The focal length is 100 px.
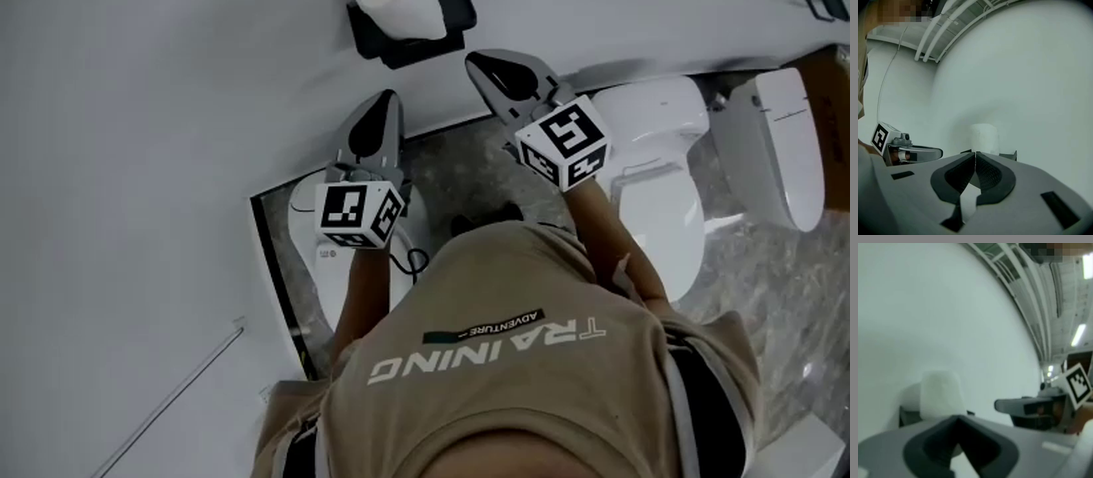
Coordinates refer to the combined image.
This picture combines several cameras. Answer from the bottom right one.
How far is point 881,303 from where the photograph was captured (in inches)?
6.36

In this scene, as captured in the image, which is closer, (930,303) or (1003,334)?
(930,303)

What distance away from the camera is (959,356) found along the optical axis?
362 millimetres

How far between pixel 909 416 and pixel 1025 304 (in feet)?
7.048

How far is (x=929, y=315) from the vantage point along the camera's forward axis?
11.00 inches

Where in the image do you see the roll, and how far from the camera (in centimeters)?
[941, 393], 17.4 centimeters

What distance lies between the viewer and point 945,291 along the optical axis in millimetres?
355

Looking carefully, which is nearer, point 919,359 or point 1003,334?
point 919,359

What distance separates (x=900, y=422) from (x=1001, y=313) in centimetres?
101.6

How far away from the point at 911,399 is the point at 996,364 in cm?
50.3

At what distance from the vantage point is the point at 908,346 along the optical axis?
0.215 meters

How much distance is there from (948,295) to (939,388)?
0.391 meters

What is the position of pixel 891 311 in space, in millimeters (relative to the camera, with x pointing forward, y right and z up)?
(183, -218, 141)

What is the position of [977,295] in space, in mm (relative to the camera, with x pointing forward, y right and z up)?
(569, 27, 416)

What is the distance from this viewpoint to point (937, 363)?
0.279 m

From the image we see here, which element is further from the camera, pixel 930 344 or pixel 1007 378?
pixel 1007 378

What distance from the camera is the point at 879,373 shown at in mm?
149

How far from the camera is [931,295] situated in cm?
29.7
